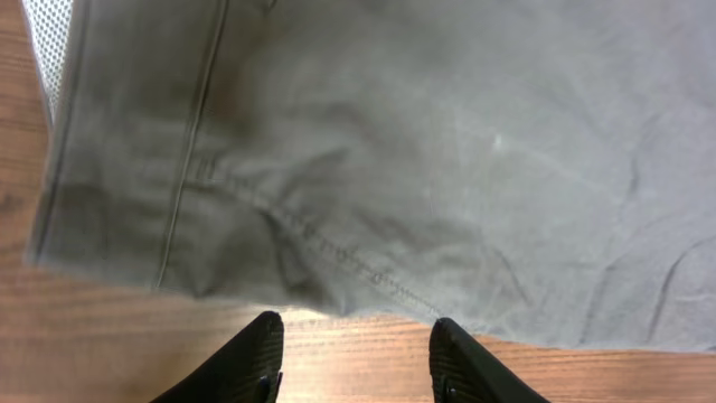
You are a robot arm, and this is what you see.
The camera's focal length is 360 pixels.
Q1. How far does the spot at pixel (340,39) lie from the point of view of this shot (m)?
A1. Roughly 0.127 m.

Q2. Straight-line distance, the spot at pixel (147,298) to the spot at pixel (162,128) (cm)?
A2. Looks like 8.9 cm.

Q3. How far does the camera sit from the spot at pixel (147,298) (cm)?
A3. Somewhere near 17.1 cm.

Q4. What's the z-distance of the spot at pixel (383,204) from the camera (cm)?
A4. 15.4 cm or so.

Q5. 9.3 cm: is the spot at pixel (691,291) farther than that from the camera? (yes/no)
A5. yes

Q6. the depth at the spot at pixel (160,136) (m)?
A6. I'd estimate 0.130 m.

